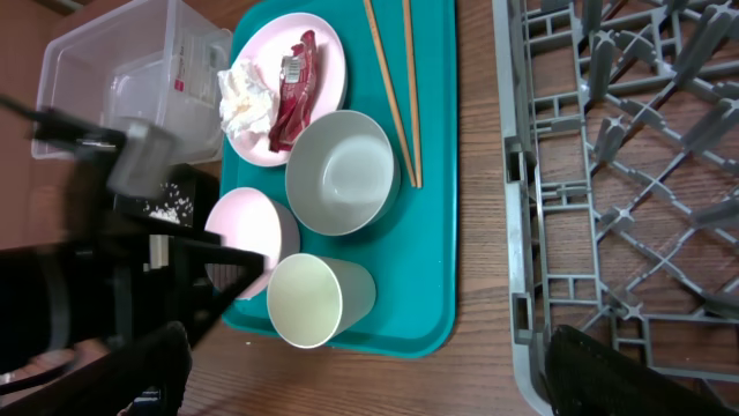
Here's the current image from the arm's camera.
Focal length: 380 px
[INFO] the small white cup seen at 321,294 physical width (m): 0.090
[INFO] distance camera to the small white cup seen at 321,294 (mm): 314
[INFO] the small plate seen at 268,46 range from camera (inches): 18.3
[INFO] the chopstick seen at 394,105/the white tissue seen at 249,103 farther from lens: white tissue
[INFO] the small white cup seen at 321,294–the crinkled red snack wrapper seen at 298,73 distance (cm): 26.0
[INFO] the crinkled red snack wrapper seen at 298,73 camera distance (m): 0.433
